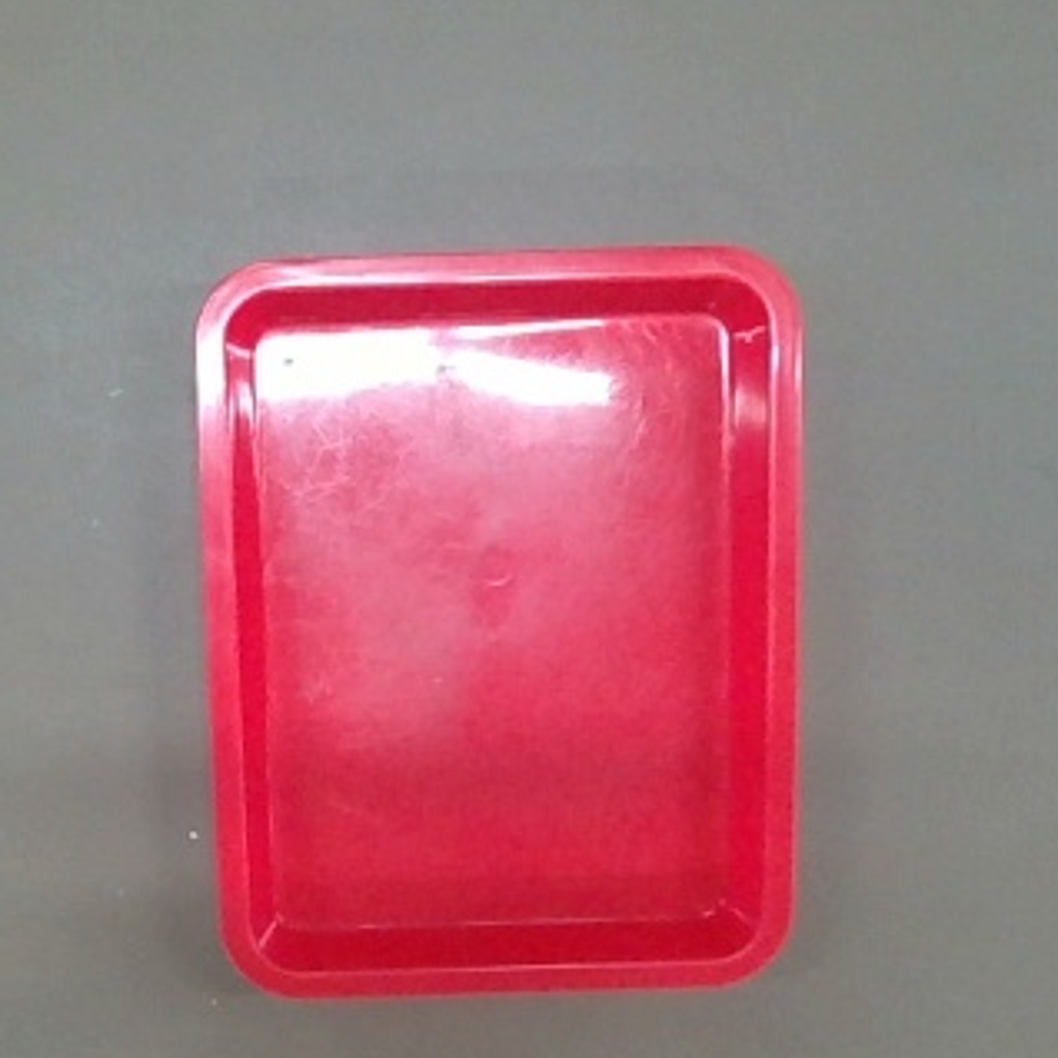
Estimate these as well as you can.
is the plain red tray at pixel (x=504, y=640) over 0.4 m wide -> No.
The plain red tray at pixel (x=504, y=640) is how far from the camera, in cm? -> 60.1 cm.
